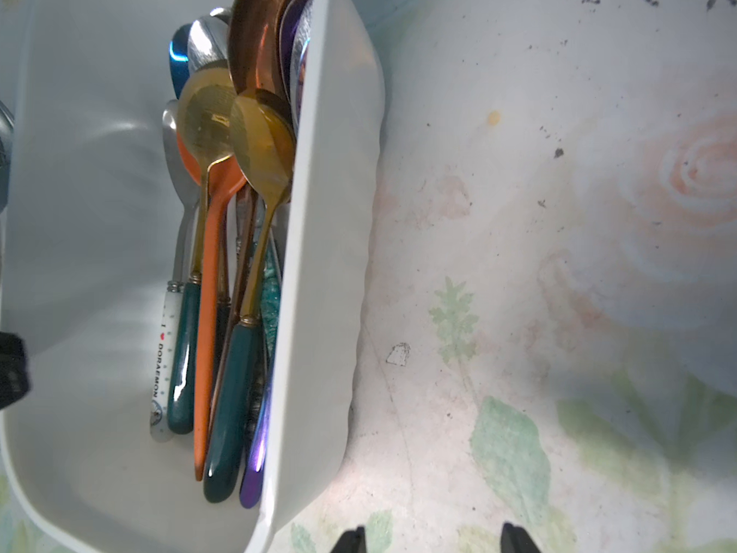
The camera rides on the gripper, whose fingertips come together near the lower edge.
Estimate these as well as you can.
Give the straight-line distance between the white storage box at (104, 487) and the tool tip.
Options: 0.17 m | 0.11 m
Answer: 0.17 m
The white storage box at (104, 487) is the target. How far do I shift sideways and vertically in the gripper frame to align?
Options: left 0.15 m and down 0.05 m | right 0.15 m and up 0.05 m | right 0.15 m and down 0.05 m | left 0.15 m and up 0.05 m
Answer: left 0.15 m and down 0.05 m
